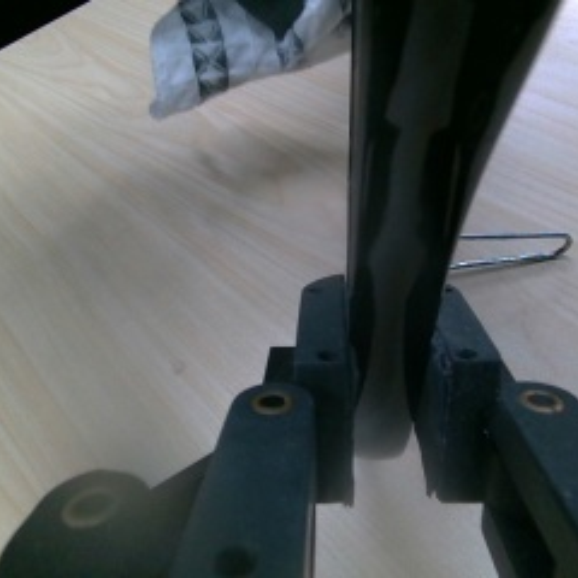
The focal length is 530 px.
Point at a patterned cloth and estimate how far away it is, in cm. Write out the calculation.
Pixel: (217, 49)
Edges: (152, 59), (326, 59)
Size in pixels = 326 − 152 = 174 px
Actual size ≈ 7.1 cm
Depth = focal length × actual size ÷ size in pixels = 530 × 7.1 ÷ 174 = 21.6 cm
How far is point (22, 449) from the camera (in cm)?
19.6
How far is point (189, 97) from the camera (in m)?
0.213
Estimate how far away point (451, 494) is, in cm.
8.0
